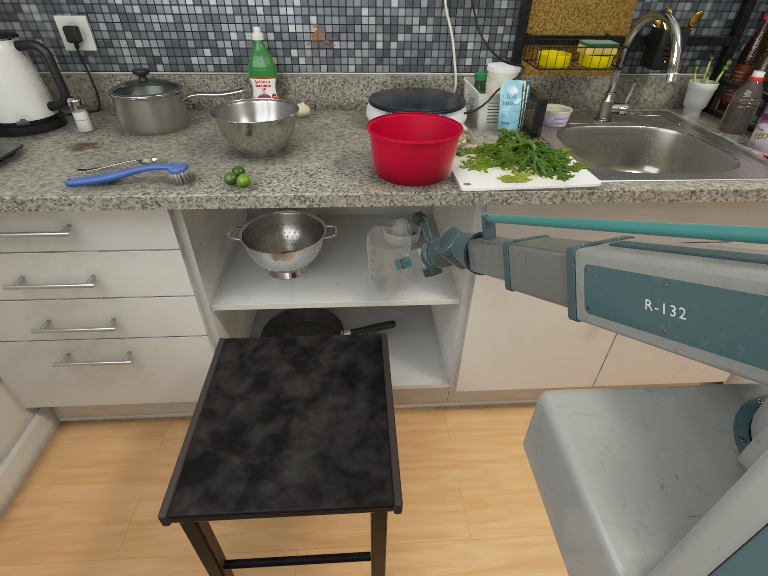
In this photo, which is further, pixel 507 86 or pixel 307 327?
pixel 307 327

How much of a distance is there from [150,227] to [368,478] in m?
0.709

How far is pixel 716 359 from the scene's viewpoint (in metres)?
0.385

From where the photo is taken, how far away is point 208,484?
801 millimetres

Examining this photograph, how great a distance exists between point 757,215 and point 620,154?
1.299ft

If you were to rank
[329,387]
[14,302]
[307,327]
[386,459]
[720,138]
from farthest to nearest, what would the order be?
[307,327] → [720,138] → [14,302] → [329,387] → [386,459]

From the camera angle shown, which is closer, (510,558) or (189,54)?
(510,558)

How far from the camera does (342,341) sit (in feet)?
3.624

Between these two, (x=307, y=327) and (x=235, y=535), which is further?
(x=307, y=327)

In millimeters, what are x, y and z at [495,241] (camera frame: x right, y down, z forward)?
(195, -81, 762)

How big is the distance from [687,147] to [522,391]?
2.883ft

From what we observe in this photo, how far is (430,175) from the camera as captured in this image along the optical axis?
2.893ft

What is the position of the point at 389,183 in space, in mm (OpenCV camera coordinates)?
(12, -219, 913)

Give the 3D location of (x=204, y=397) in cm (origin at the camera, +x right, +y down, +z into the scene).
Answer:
(-39.5, 24.1, 95.8)

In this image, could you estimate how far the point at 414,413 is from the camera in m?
1.486

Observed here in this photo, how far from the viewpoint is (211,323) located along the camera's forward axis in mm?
1171

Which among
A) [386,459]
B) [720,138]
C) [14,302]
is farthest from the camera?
[720,138]

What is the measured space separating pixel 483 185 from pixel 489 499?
0.899m

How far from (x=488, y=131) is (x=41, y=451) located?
5.416 feet

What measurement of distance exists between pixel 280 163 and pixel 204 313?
1.481ft

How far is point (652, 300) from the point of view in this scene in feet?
1.426

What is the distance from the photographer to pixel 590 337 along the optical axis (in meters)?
1.259

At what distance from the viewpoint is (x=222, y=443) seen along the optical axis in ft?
2.850
